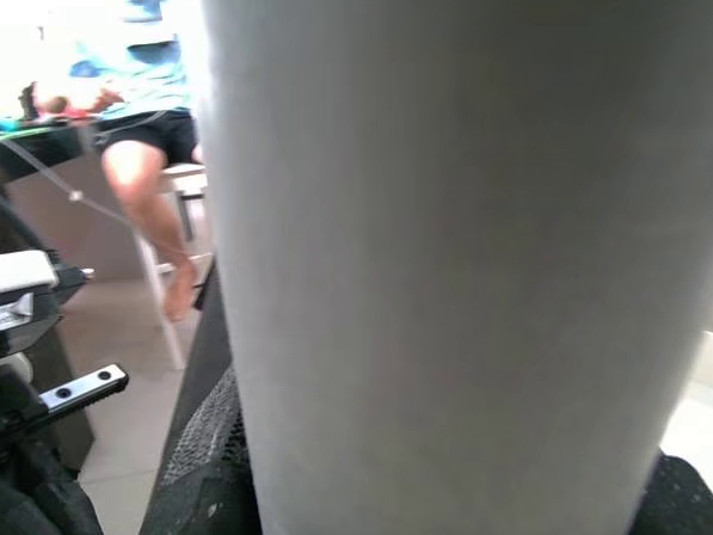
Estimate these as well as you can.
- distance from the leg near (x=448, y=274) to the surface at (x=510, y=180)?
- 11 mm
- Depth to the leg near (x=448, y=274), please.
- 48 mm
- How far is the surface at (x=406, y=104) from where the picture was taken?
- 45 mm
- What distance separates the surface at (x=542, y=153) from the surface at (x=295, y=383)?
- 38 mm
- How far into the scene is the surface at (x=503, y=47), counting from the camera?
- 42 mm
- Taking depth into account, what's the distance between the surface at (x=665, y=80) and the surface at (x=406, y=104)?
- 23 mm
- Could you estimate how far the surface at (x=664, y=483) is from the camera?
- 66 mm
